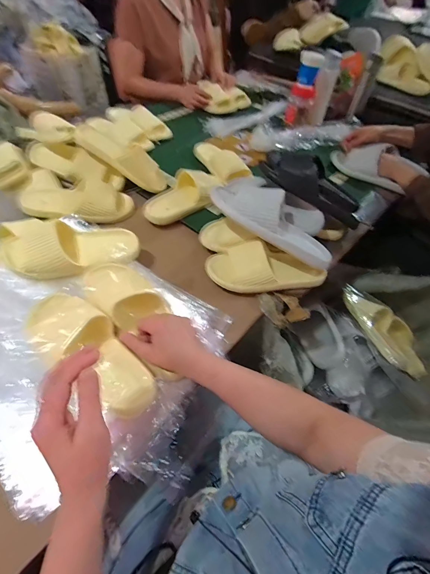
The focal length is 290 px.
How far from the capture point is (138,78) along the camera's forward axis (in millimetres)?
1206

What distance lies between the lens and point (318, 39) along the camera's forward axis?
4.465ft

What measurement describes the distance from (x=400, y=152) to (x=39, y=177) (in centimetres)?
108.8

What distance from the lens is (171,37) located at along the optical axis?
3.713ft

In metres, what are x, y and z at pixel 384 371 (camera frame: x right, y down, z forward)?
(0.387, 0.193, 0.665)

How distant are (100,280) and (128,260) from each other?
0.246 feet

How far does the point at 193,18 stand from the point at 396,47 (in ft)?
2.69

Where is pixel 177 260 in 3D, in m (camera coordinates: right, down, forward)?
(-0.085, -0.060, 0.653)

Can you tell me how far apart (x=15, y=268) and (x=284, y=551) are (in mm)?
582

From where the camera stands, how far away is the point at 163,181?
2.693 ft

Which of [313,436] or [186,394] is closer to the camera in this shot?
[313,436]

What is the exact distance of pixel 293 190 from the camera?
26.17 inches

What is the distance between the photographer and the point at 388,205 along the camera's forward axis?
0.87 m

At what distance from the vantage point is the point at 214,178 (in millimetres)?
840

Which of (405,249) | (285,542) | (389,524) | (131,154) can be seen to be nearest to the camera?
(389,524)

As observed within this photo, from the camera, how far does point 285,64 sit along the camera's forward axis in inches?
53.50

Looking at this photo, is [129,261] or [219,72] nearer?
[129,261]

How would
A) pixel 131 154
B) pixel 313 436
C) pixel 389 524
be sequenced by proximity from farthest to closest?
pixel 131 154
pixel 313 436
pixel 389 524

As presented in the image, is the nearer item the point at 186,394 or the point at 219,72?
the point at 186,394

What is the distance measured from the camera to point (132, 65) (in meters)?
1.19

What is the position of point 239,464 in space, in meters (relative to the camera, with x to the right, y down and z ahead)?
(0.038, 0.282, 0.463)

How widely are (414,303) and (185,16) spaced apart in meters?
1.35

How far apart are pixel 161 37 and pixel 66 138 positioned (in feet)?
2.25
